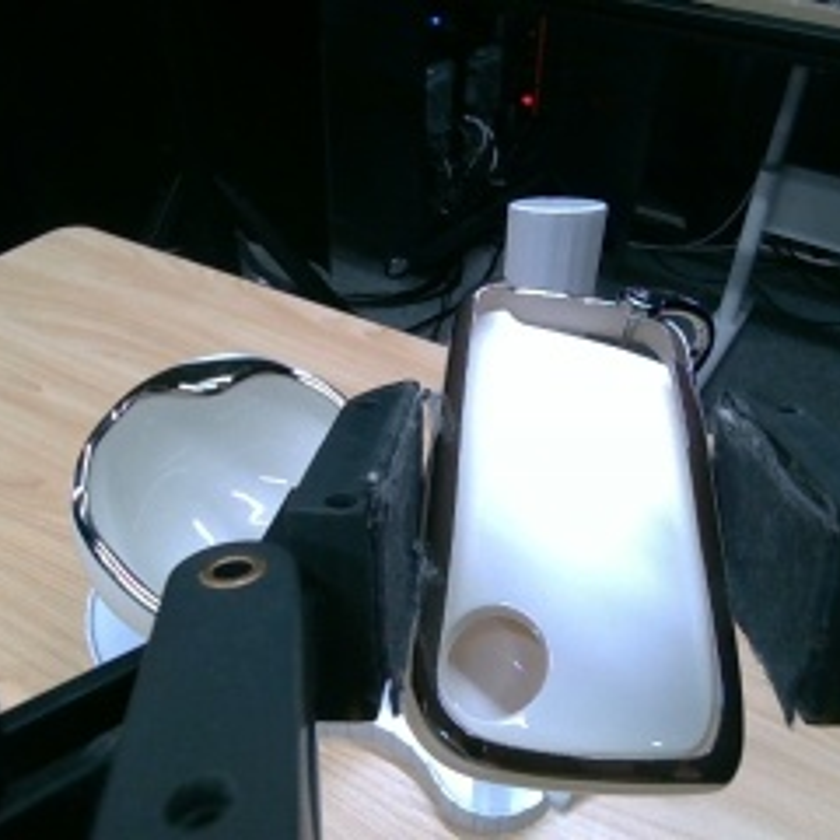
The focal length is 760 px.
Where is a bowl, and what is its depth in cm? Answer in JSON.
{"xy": [201, 446], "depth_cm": 36.0}
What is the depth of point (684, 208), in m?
2.072
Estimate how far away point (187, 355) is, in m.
0.541
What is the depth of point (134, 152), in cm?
151.4
